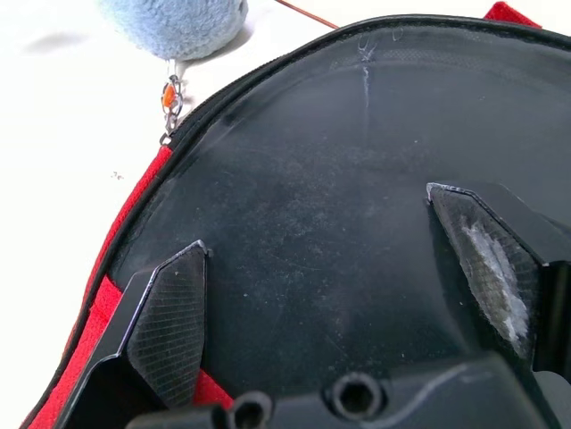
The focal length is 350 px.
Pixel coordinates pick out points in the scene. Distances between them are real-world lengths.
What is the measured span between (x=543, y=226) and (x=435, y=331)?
0.118 ft

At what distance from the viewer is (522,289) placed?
0.063 m

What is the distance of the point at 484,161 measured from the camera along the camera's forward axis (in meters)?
0.108

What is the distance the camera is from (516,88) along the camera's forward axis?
0.116 meters

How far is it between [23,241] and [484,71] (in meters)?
0.178

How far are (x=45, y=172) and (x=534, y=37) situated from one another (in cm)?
19.3

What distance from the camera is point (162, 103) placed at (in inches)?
6.24

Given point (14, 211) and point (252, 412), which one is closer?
point (252, 412)

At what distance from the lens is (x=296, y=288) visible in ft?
0.326

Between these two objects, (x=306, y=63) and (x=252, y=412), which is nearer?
(x=252, y=412)

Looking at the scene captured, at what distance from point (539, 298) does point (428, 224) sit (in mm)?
44

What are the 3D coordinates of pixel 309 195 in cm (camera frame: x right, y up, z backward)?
(0.9, 0.6, -11.2)

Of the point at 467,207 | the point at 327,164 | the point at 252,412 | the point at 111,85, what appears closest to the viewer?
the point at 252,412

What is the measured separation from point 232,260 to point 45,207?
86 mm

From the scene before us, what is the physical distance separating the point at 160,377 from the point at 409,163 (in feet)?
0.300

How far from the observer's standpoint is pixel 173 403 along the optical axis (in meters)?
0.071

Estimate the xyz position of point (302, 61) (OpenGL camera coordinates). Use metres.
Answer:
(0.008, 0.060, -0.137)

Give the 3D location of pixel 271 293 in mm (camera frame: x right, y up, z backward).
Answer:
(-3, -22, -100)

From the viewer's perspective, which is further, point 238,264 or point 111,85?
point 111,85

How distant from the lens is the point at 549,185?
100mm

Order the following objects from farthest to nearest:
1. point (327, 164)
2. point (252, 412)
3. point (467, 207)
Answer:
point (327, 164) → point (467, 207) → point (252, 412)

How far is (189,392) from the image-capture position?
79 millimetres

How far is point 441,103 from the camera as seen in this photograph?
119mm
